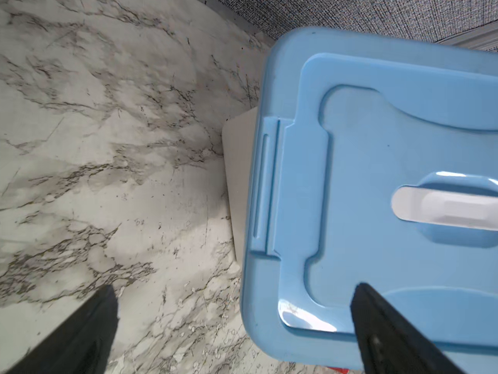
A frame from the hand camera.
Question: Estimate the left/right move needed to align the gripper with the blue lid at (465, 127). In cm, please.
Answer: Close to 14.7 centimetres right.

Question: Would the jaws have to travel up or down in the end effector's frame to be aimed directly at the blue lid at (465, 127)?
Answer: Go up.

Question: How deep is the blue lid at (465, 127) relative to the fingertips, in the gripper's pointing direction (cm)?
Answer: Looks like 8.8 centimetres.

